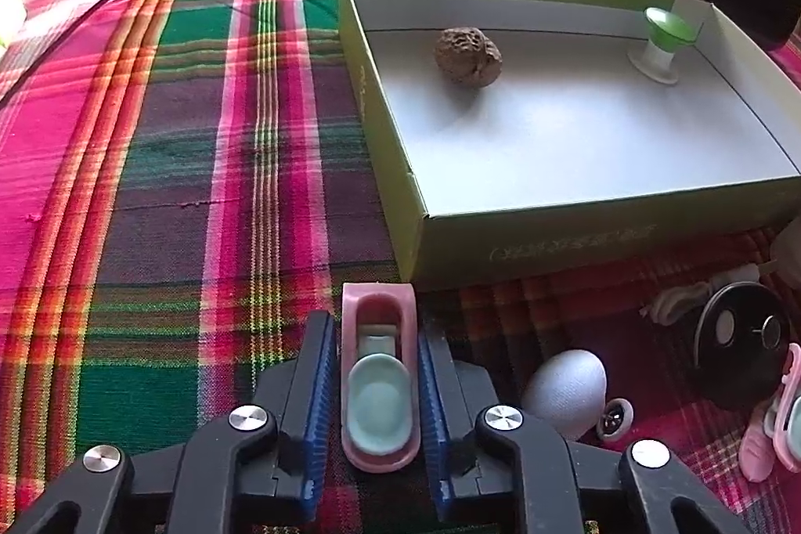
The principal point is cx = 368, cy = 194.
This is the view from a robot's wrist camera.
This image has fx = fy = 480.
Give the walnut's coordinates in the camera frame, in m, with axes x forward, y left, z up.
0.184, -0.038, 0.059
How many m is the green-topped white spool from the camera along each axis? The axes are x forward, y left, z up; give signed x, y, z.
0.210, -0.152, 0.086
